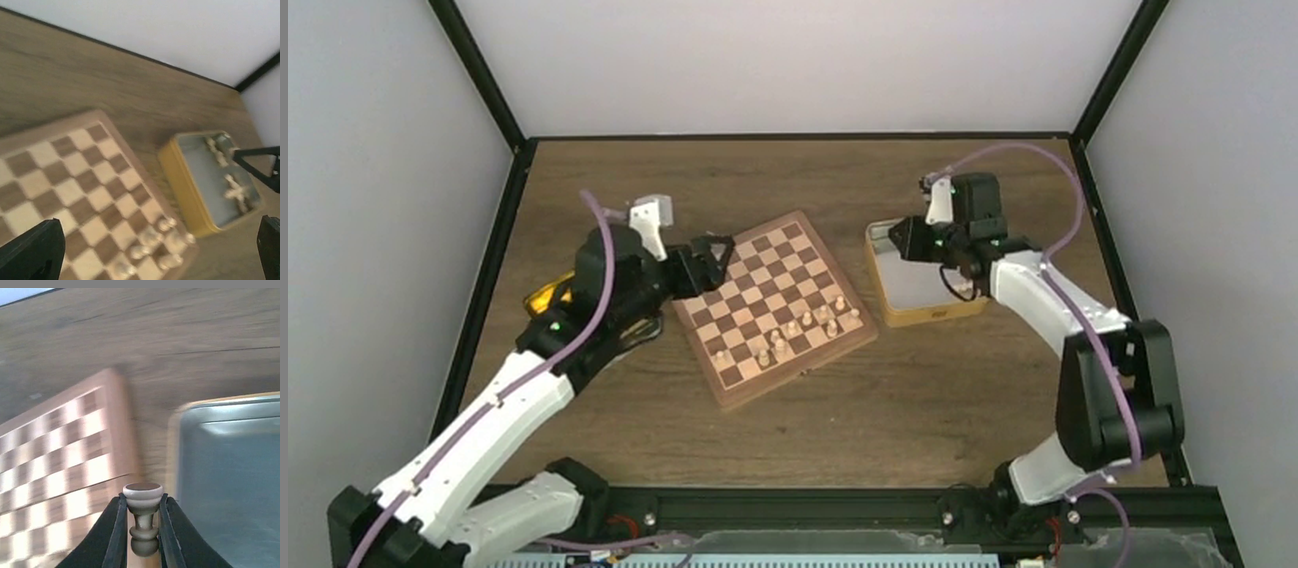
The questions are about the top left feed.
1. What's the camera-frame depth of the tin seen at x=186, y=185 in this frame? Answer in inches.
16.7 inches
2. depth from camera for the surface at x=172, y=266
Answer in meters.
0.325 meters
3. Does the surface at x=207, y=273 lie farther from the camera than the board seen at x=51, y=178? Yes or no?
Yes
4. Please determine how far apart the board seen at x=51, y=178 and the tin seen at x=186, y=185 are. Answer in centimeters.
22.1 centimeters
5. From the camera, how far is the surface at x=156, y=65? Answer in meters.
0.642 meters
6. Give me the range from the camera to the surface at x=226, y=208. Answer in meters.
0.505 meters
